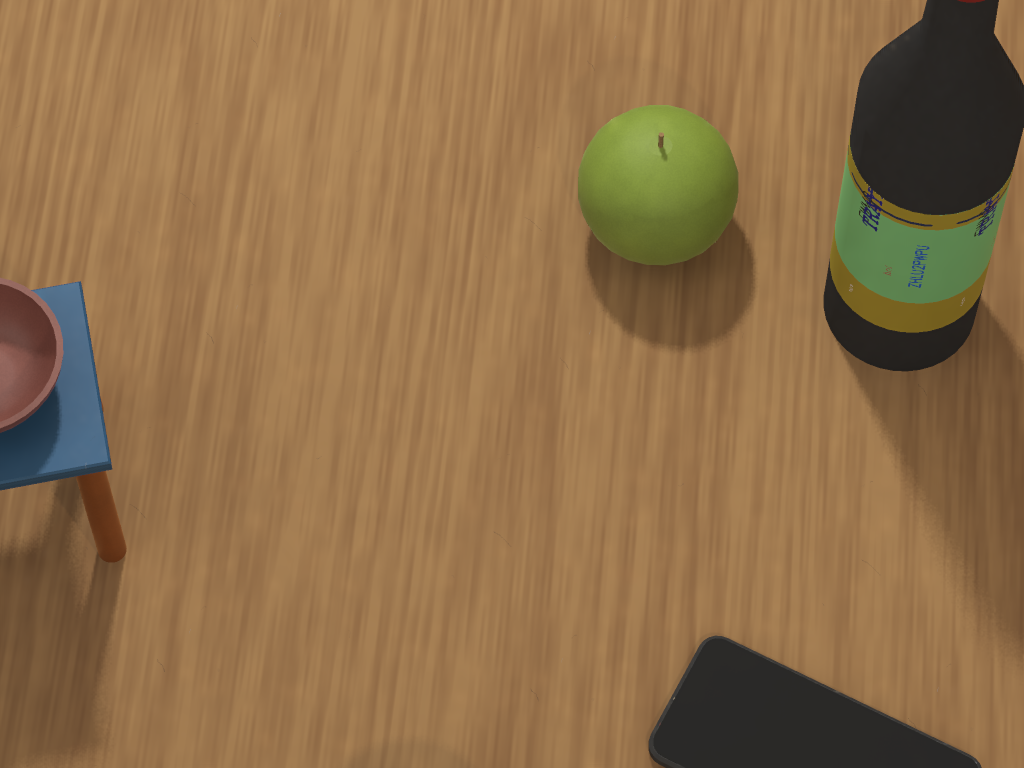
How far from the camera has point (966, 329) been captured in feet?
5.06

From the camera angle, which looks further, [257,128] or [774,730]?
[257,128]

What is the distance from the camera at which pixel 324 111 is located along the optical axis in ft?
5.33

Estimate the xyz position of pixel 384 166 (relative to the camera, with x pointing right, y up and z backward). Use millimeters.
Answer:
(-65, 111, -1607)

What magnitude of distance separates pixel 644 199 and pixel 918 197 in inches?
6.47

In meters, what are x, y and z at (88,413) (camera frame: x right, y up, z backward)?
(-0.192, -0.013, -1.420)

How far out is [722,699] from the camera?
146.0 cm

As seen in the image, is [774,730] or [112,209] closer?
[774,730]

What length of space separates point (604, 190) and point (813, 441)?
0.523 ft

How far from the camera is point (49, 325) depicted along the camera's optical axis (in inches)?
55.76

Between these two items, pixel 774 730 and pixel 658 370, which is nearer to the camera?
pixel 774 730

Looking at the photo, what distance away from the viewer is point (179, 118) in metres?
1.62

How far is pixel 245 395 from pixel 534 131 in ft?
0.69

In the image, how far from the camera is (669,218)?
1522 mm

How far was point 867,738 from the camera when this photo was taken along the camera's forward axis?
1451 mm

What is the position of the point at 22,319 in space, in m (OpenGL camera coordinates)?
(-0.223, 0.029, -1.430)

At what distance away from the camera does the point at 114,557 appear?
4.920 feet

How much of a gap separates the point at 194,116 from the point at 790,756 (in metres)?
0.46

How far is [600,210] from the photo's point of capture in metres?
1.53

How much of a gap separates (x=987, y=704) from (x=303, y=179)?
0.44 m

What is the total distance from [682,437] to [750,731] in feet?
0.52
